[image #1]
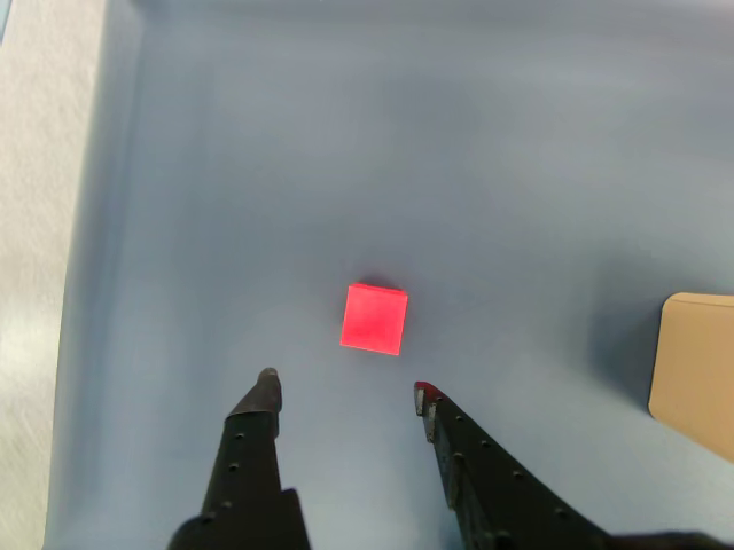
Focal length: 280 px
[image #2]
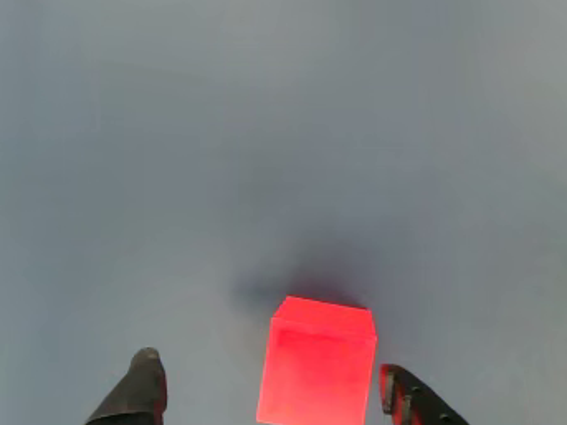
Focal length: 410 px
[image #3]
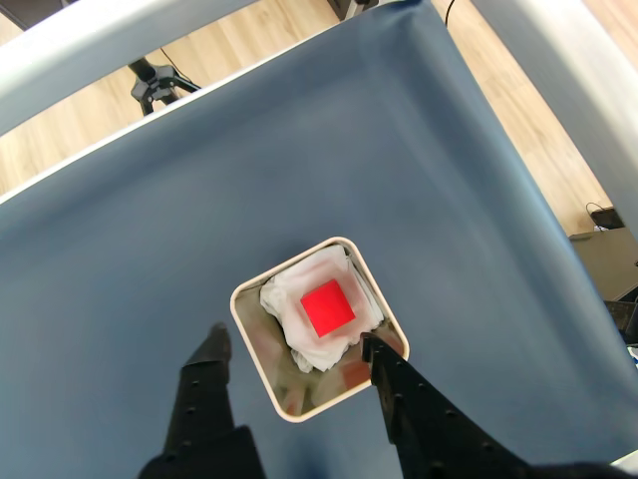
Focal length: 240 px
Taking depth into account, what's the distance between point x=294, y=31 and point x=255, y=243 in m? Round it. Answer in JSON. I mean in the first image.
{"result_m": 0.14}

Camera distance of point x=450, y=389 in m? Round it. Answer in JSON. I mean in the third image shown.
{"result_m": 0.20}

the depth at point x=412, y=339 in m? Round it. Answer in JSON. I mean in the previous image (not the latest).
{"result_m": 0.15}

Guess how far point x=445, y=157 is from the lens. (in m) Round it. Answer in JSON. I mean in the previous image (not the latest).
{"result_m": 0.15}

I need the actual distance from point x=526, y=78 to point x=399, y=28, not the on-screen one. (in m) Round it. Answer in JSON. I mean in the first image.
{"result_m": 0.08}

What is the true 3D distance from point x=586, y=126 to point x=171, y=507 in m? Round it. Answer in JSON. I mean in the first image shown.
{"result_m": 0.36}

